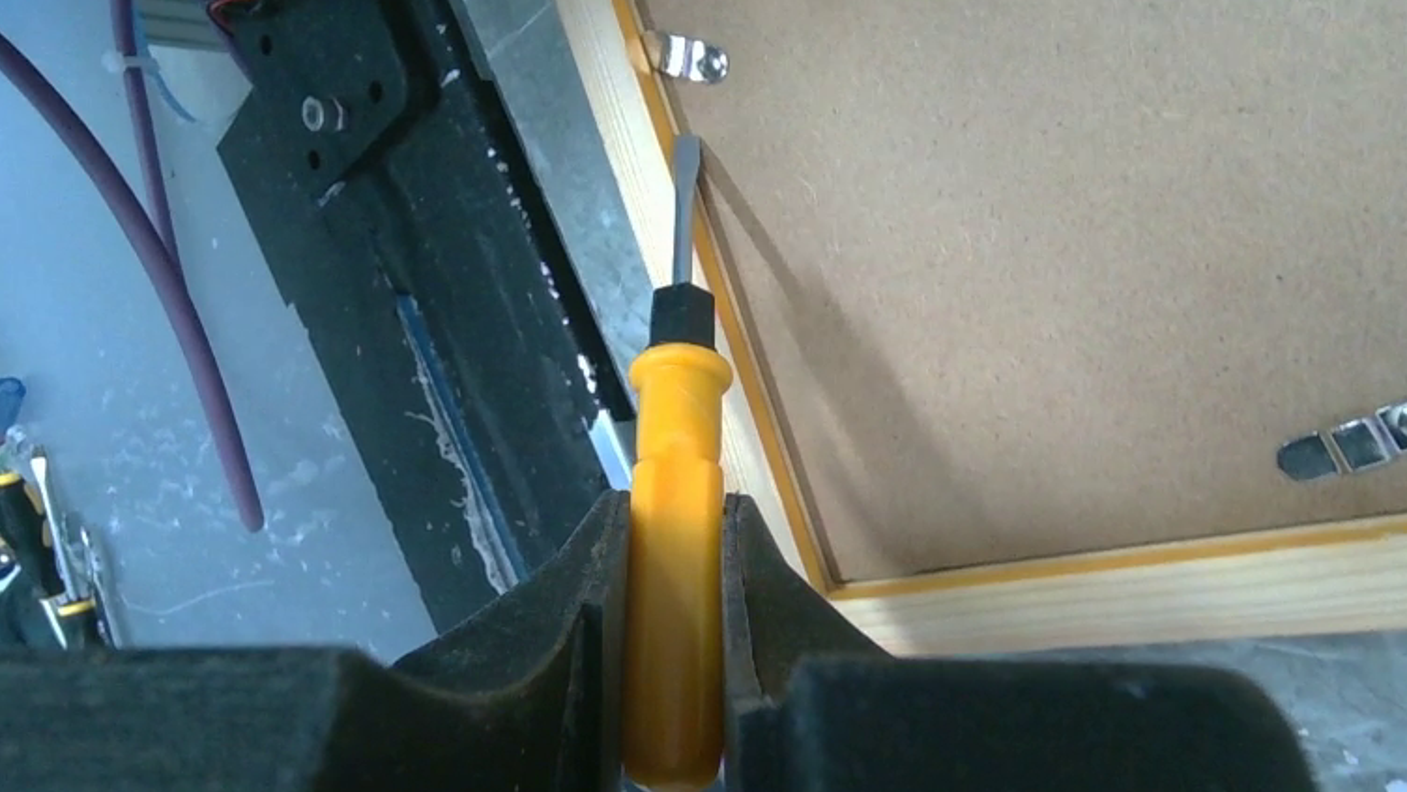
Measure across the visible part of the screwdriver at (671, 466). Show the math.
Actual size: about 1.4 cm
Opposite edges: (634, 466), (718, 468)
Size in the image = sqrt((718 - 634)^2 + (468 - 466)^2) = 84 px
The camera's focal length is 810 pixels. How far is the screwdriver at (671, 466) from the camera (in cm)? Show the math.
Depth = focal length * actual size / size in the image = 810 * 1.4 / 84 = 13.5 cm
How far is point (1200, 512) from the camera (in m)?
0.143
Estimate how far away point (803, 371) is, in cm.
18.1
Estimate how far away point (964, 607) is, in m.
0.168
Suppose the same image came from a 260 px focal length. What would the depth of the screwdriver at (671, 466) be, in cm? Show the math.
Depth = focal length * actual size / size in the image = 260 * 1.4 / 84 = 4.3 cm
